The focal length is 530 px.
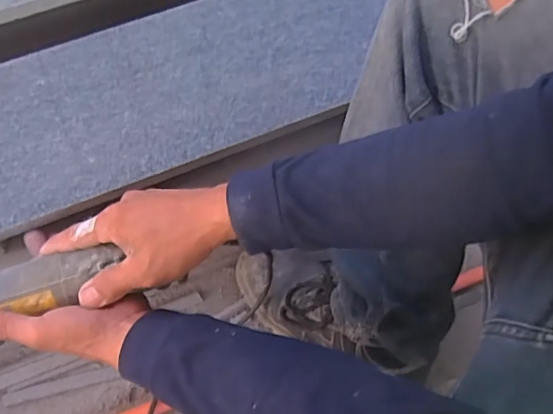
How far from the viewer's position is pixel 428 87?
0.471 meters

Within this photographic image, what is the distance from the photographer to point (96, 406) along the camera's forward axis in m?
0.657

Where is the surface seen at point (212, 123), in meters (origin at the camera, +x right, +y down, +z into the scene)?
(-0.071, -0.088, 0.576)

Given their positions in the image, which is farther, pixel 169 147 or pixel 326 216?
pixel 169 147

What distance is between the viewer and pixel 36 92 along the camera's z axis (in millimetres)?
578

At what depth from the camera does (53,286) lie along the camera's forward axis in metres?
0.430

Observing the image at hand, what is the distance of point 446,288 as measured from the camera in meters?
0.578

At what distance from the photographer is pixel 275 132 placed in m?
0.584

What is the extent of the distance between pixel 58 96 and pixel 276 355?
0.392 metres

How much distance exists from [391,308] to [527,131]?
10.04 inches

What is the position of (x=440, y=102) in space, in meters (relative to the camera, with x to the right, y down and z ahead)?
(0.131, -0.084, 0.474)

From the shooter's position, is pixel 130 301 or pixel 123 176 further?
pixel 123 176

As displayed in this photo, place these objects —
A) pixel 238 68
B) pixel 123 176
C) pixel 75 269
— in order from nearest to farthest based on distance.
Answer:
pixel 75 269 < pixel 123 176 < pixel 238 68

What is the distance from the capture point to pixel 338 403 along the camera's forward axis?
334 mm

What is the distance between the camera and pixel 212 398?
371mm

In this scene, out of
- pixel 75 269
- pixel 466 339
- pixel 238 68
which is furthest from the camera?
pixel 466 339

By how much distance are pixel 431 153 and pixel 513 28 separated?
0.129m

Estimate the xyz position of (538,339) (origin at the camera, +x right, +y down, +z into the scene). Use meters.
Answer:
(0.179, 0.094, 0.389)

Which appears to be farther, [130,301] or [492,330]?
[130,301]

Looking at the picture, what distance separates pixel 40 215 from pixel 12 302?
0.103 m

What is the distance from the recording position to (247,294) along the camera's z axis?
72.5 centimetres

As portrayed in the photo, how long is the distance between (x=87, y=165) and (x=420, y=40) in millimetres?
328

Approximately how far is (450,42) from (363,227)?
0.542 feet
